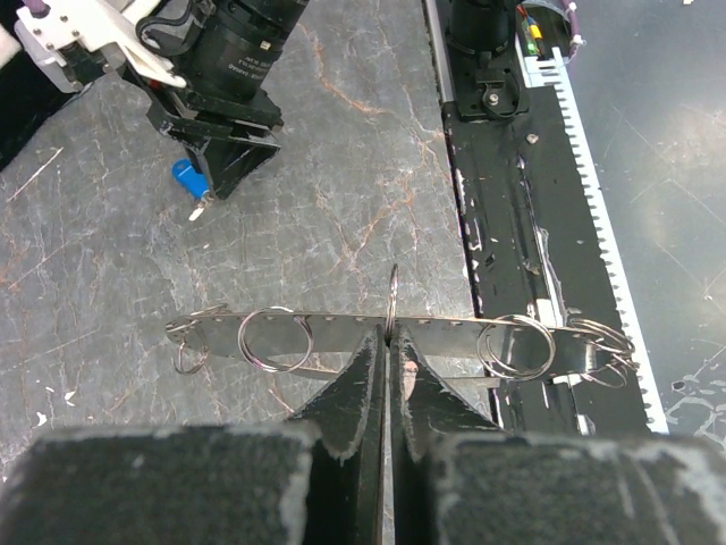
**Question:** whats closer to the camera pixel (685,131) or pixel (413,28)
**Answer:** pixel (685,131)

**Question:** Which lies at the greater depth: pixel (83,63) or pixel (498,173)?
**Answer:** pixel (498,173)

**Question:** What is the distance between the camera and pixel (271,391)? (Unit: cm) No need to be exact.
**Answer:** 39

**Question:** What's the camera's distance to pixel (344,169)? (Unit: cm) No need to be exact.
**Answer:** 46

**Question:** Pixel (69,286) — depth? (Unit: cm) No need to be exact.
**Answer:** 44

**Question:** From pixel (413,28), how far is pixel (69,286)? (Unit: cm) No need to be exact.
**Answer:** 42

